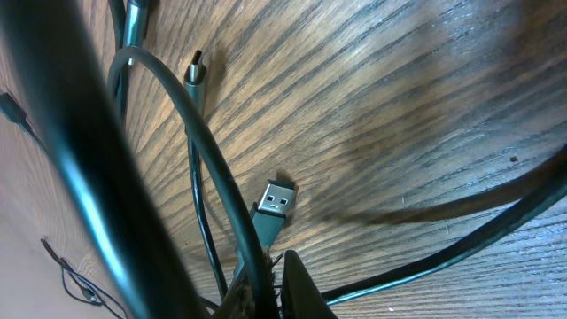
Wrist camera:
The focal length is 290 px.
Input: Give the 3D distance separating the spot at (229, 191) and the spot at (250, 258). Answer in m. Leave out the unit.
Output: 0.016
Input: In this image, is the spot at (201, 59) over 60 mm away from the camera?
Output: Yes
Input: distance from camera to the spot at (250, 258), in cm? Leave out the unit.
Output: 6.7
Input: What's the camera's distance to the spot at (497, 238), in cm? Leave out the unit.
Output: 8.5
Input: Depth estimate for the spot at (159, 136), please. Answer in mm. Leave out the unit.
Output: 155
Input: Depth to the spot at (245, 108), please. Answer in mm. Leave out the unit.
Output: 112
